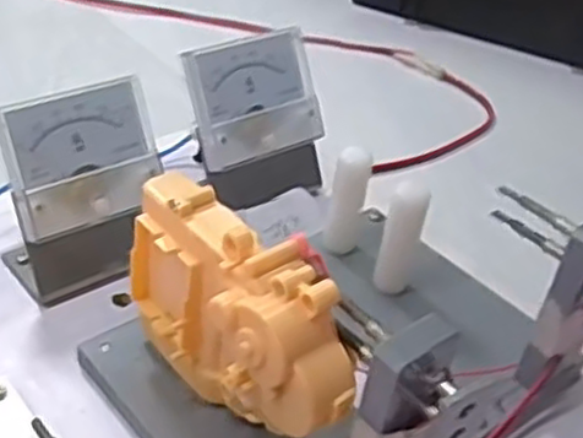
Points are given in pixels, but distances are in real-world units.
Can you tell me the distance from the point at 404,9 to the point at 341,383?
585 millimetres

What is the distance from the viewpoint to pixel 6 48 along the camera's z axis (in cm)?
67.0

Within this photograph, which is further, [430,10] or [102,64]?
[430,10]

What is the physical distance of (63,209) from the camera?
34.2cm

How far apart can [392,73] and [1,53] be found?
1.036ft

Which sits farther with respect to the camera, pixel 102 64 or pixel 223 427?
pixel 102 64

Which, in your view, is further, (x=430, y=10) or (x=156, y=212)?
(x=430, y=10)

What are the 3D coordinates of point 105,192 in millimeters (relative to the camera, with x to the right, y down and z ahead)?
(-79, -11, 356)

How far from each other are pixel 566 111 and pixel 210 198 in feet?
1.593

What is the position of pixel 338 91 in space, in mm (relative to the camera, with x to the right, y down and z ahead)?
(36, -100, 671)

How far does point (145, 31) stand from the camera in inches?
28.41

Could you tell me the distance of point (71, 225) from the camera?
0.345 meters

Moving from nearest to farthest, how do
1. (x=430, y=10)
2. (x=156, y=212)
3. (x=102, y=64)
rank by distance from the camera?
(x=156, y=212) → (x=102, y=64) → (x=430, y=10)

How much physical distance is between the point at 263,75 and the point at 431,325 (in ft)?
0.468

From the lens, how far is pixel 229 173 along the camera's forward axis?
0.391m

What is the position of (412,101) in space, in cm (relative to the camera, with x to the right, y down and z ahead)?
(9.3, -9.2, 67.4)

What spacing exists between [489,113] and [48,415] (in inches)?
18.09

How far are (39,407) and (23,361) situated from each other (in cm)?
2.4

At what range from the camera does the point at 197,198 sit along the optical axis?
0.284 metres

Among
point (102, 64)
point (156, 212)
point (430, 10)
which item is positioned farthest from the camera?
point (430, 10)

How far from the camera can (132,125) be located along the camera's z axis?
363 millimetres

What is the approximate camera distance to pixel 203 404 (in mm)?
311

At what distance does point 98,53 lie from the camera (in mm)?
689
